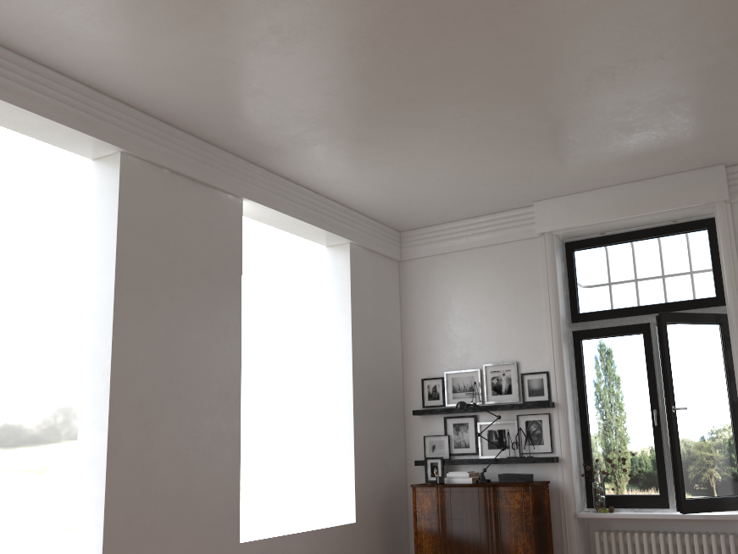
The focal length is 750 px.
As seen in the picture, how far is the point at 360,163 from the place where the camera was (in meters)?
6.57

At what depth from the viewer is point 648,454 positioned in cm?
705

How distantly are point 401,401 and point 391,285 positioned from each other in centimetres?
128

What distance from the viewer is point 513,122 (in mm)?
5824

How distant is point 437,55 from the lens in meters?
4.82

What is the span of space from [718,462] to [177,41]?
5.57m

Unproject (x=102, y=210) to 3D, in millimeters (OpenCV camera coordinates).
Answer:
(-1865, -466, 5336)

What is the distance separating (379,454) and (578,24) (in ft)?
15.5

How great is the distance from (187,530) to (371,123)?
10.8 ft

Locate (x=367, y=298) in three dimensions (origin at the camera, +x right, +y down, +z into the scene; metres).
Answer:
(-0.02, 0.23, 7.89)

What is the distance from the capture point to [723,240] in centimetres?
676

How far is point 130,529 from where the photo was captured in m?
4.94

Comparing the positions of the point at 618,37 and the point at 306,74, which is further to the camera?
the point at 306,74

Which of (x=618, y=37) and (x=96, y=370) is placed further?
(x=96, y=370)

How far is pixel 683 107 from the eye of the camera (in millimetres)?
5622

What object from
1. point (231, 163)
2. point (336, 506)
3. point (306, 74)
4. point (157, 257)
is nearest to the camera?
point (306, 74)

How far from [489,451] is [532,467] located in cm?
47

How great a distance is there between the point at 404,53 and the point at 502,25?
65 centimetres

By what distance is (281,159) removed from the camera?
645 cm

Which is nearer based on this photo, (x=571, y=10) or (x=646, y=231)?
(x=571, y=10)

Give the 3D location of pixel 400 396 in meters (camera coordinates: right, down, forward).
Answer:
(0.34, 1.30, 8.19)

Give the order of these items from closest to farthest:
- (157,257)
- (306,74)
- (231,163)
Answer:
(306,74) → (157,257) → (231,163)

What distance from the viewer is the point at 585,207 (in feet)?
24.2
